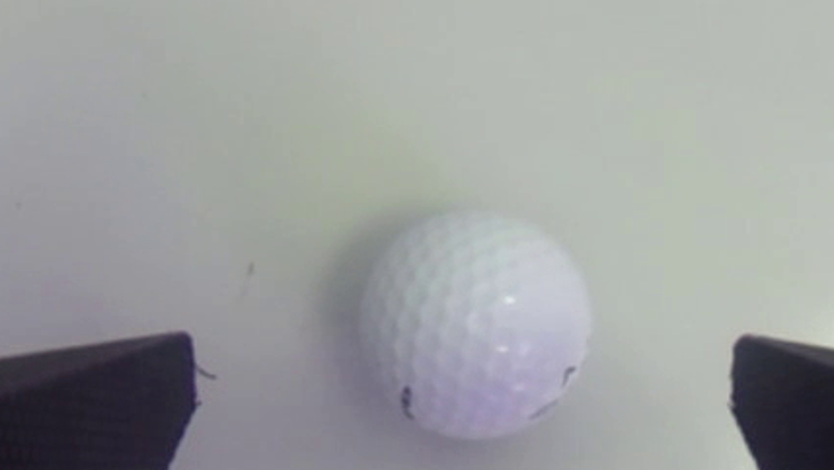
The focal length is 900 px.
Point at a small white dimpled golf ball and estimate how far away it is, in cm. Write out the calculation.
Pixel: (474, 324)
Edges: (365, 271), (575, 376)
Span in pixels = sqrt((575 - 365)^2 + (376 - 271)^2) = 235 px
Physical span ≈ 4.2 cm
Distance = focal length * physical span / span in pixels = 900 * 4.2 / 235 = 16.1 cm
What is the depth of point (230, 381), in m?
0.187
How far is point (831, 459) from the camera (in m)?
0.084
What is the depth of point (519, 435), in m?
0.182
